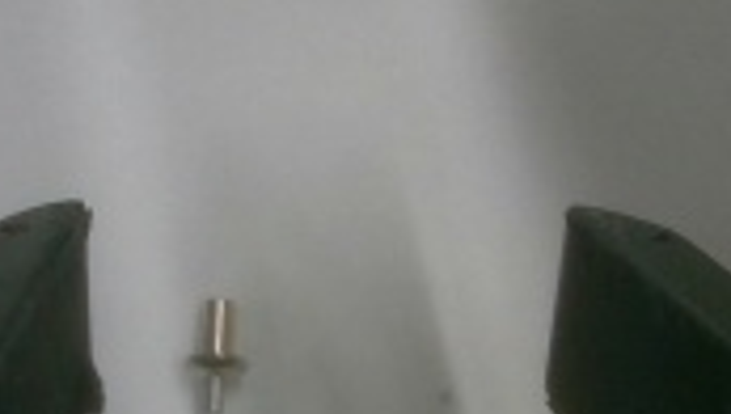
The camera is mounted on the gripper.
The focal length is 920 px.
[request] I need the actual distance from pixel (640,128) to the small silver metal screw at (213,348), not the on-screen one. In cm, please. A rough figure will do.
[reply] roughly 8 centimetres
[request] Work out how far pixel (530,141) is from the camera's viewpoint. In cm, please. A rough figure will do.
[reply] roughly 15 centimetres
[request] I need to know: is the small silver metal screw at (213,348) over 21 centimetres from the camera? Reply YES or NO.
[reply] NO
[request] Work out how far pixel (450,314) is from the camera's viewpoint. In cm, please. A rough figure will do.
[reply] roughly 14 centimetres
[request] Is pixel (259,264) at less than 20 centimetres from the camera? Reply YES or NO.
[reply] YES
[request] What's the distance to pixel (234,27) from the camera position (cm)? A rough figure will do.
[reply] roughly 15 centimetres
